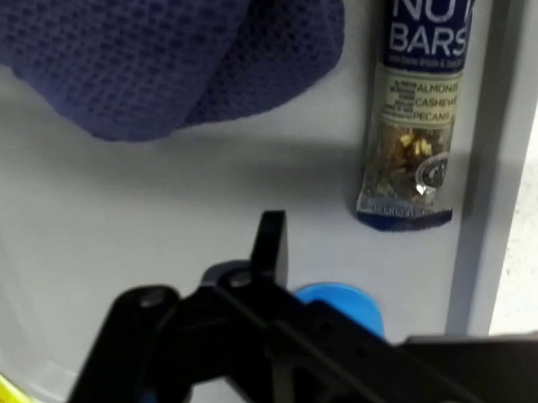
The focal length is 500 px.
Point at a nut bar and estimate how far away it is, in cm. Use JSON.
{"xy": [420, 91], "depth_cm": 20.1}
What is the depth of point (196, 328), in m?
0.105
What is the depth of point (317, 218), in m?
0.260
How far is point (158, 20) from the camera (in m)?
0.137
